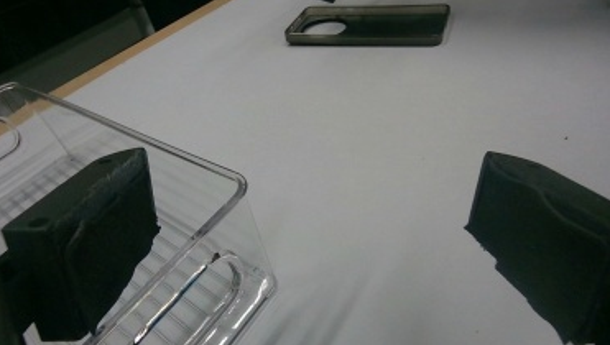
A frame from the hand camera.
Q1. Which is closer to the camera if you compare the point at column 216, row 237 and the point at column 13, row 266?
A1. The point at column 13, row 266.

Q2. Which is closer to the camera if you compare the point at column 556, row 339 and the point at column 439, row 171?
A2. The point at column 556, row 339.

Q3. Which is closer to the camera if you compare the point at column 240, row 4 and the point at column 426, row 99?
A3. The point at column 426, row 99.

